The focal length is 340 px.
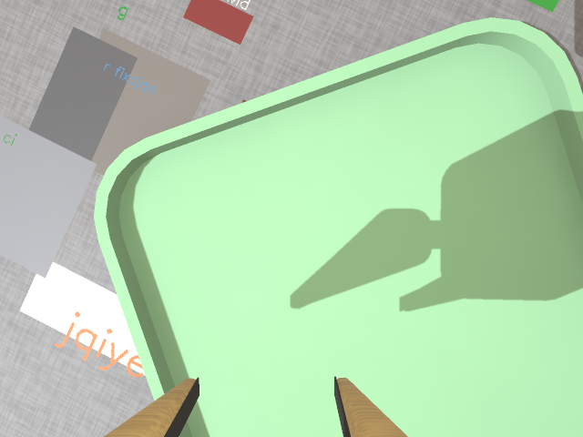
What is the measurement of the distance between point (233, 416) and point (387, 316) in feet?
0.29

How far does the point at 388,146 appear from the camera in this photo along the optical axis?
0.15 meters

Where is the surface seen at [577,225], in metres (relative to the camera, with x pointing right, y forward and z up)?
(0.128, 0.152, -0.003)

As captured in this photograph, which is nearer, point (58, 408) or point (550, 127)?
point (550, 127)

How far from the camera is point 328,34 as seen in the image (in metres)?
0.16

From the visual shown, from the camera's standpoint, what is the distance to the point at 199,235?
162 mm

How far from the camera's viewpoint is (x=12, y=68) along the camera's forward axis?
0.17 m

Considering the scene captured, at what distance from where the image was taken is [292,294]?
0.526ft

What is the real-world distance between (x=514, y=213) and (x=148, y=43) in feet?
0.62

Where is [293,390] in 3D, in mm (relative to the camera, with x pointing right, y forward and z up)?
(1, 162, -82)

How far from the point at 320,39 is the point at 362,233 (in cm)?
9.2

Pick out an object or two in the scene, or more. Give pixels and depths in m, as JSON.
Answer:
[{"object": "tray", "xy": [367, 245], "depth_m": 0.158}]

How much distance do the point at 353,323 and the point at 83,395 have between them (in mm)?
140

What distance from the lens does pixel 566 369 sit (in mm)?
155

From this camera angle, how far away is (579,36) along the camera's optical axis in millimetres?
152

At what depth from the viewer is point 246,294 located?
0.16 m
